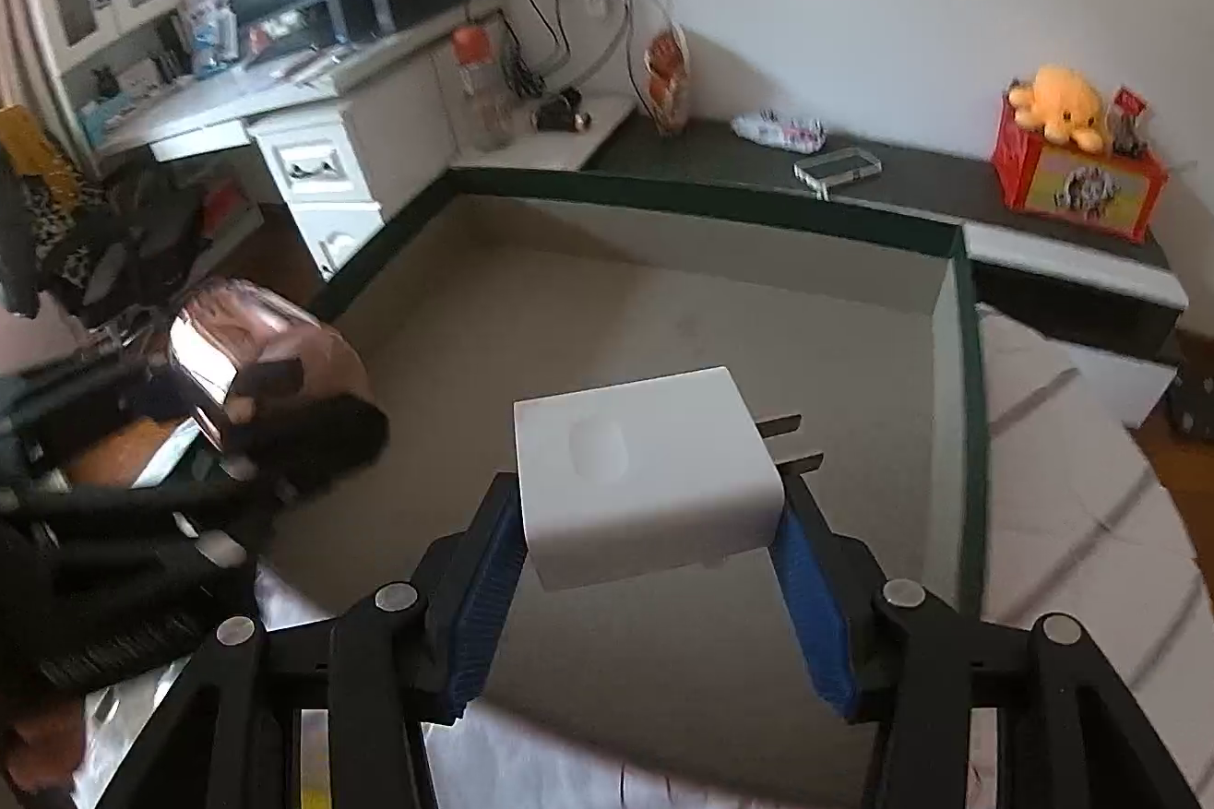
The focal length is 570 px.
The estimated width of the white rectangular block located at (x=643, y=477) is 1.8 inches.
